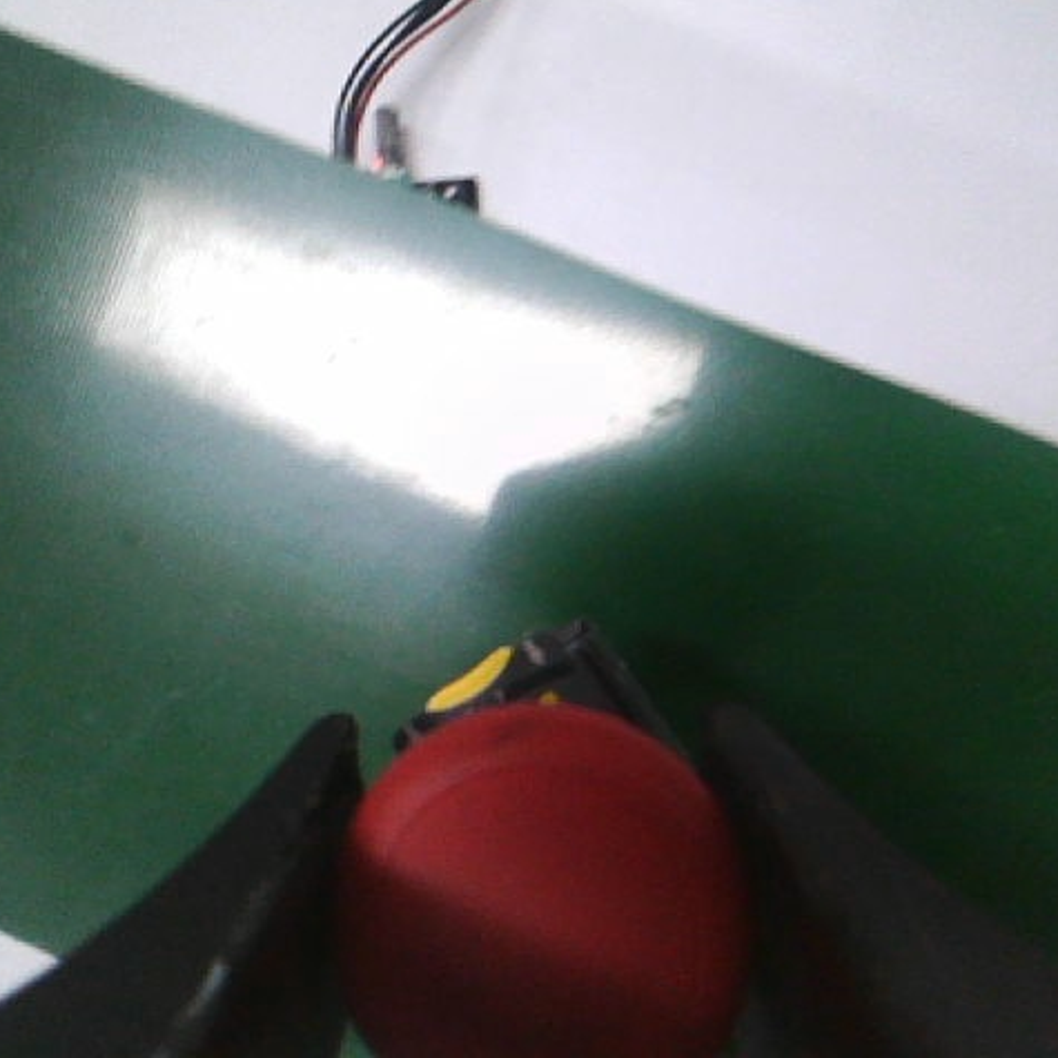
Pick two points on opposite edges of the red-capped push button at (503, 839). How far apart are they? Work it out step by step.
True span ≈ 3.3 cm
Edges: (346, 839), (736, 839)
Span in the image = 736 − 346 = 390 px
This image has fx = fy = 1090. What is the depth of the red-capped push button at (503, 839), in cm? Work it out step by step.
Distance = focal length × true span / span in the image = 1090 × 3.3 / 390 = 9.2 cm
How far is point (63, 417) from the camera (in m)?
0.20
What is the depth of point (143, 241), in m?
0.20
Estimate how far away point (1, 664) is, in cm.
19.8
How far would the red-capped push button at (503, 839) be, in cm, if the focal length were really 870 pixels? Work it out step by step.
Distance = focal length × true span / span in the image = 870 × 3.3 / 390 = 7.4 cm
